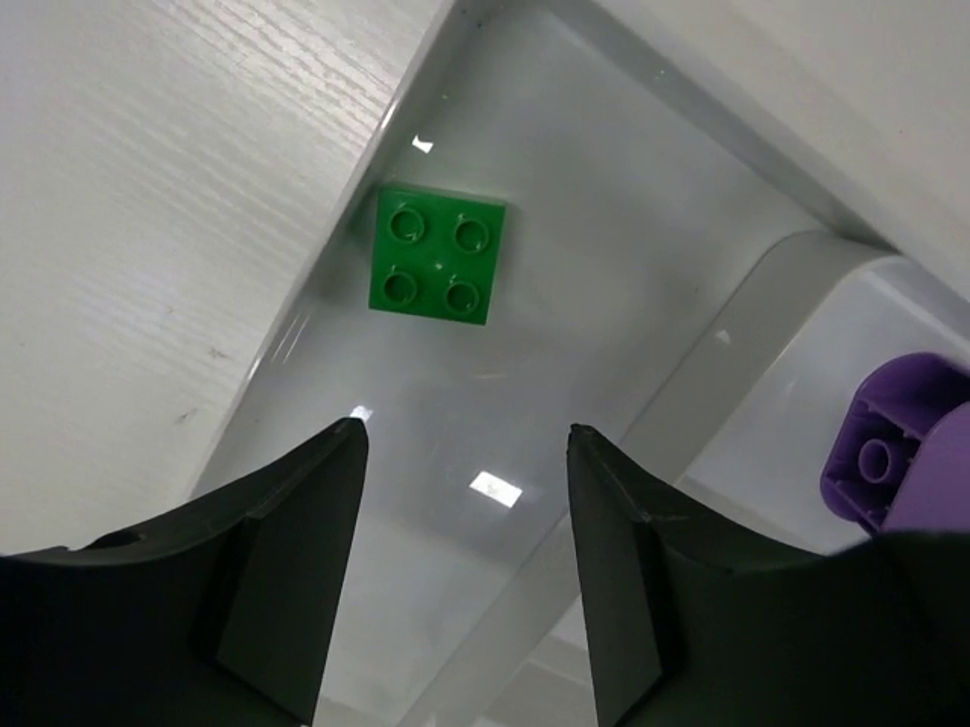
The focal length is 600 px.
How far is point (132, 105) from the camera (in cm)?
15.6
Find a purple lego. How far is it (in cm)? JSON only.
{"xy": [894, 452], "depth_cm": 16.8}
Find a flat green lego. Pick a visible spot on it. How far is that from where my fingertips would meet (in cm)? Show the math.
Where the fingertips would meet: at (460, 435), depth: about 14.9 cm
Flat green lego: at (438, 255), depth: about 15.1 cm
Ahead = object depth - fingertip depth = 15.1 - 14.9 = 0.2 cm
Right of the fingertips: about -0.6 cm
Down from the fingertips: about -4.6 cm
Distance = sqrt(ahead^2 + right^2 + down^2) = sqrt(0.2^2 + (-0.6)^2 + (-4.6)^2) = 4.6 cm
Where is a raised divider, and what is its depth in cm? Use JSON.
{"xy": [758, 326], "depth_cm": 15.7}
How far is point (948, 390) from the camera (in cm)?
17.5
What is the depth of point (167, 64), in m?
0.15
